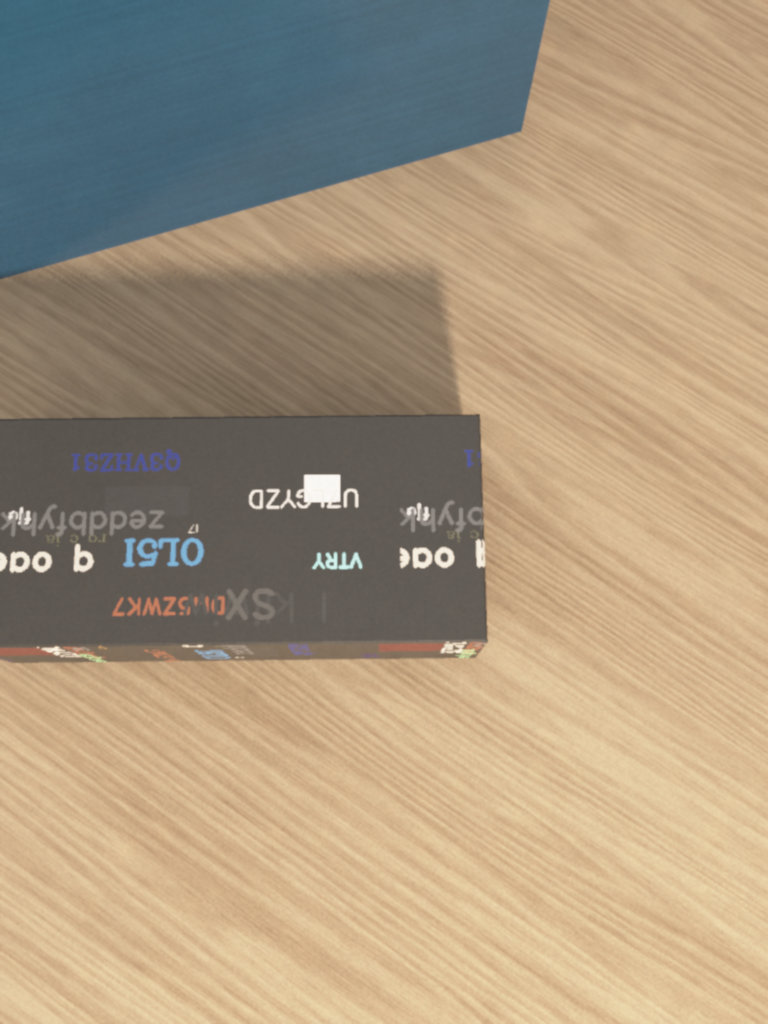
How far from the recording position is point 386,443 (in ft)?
1.200

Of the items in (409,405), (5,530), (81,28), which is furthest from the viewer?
(409,405)

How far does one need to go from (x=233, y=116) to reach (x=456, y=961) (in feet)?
1.000

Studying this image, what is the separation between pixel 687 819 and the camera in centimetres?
38.5

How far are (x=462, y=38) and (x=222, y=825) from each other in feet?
0.951

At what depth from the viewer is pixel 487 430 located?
419 mm

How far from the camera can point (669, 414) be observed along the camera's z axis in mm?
421

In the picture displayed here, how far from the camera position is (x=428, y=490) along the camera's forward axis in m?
0.362

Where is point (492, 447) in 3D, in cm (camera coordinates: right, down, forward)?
(4.2, -2.5, 41.7)

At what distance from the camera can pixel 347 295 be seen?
432 millimetres

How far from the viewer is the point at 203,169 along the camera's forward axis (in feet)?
1.329

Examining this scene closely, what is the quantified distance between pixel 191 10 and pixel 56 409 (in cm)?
16.2

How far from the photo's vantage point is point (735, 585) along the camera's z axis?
0.405 metres

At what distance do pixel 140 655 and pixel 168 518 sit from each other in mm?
53

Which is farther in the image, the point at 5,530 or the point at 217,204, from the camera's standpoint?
the point at 217,204

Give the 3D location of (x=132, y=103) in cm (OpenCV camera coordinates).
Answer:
(-8.3, -13.5, 35.7)

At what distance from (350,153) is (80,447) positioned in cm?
16.1

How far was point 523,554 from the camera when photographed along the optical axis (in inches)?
16.04

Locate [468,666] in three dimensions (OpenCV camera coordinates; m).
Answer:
(0.031, 0.057, 0.397)

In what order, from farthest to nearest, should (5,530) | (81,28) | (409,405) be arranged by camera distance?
(409,405), (5,530), (81,28)

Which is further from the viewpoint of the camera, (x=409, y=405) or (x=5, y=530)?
(x=409, y=405)

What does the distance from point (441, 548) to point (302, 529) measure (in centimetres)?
4.6
